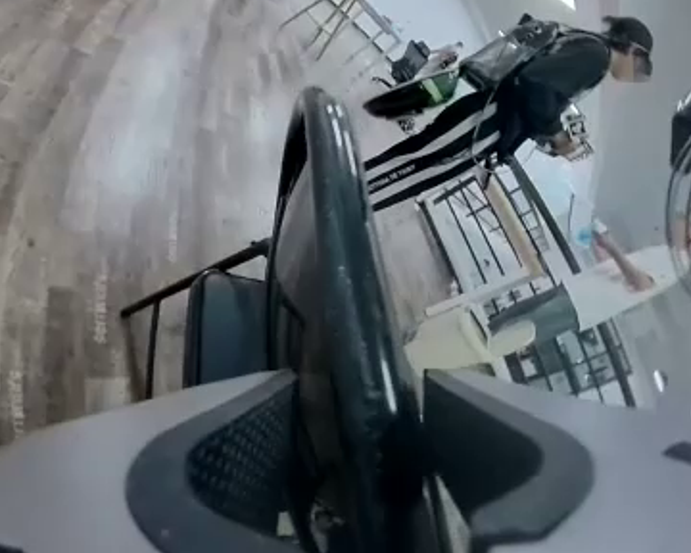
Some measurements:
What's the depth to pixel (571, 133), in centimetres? 78.1
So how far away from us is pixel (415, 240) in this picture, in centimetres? 225.6
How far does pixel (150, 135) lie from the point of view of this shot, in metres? 0.870
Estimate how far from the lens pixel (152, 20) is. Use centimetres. 99.7
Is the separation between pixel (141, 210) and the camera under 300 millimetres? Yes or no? no
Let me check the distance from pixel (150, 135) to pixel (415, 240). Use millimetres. 1898
